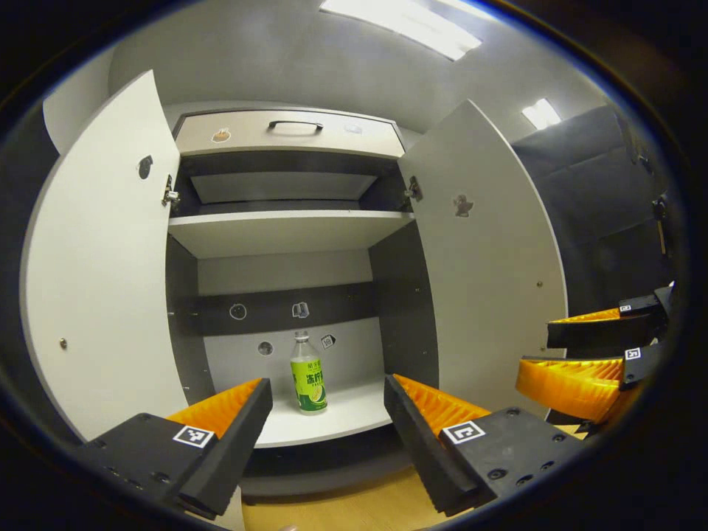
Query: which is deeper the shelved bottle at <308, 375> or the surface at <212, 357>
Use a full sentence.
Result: Of the pair the shelved bottle at <308, 375> and the surface at <212, 357>, the one farther out is the surface at <212, 357>.
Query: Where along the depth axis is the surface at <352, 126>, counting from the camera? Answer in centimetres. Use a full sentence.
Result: Looking through the camera, the surface at <352, 126> is about 48.4 centimetres away.
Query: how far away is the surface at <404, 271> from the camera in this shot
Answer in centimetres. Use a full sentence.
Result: The range from the camera to the surface at <404, 271> is 55.4 centimetres.
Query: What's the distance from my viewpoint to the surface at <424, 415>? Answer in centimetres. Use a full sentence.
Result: In camera coordinates, the surface at <424, 415> has a depth of 9.1 centimetres.
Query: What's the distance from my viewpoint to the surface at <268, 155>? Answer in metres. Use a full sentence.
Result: From where the picture was taken, the surface at <268, 155> is about 0.416 metres away.
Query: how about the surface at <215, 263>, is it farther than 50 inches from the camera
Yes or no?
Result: No
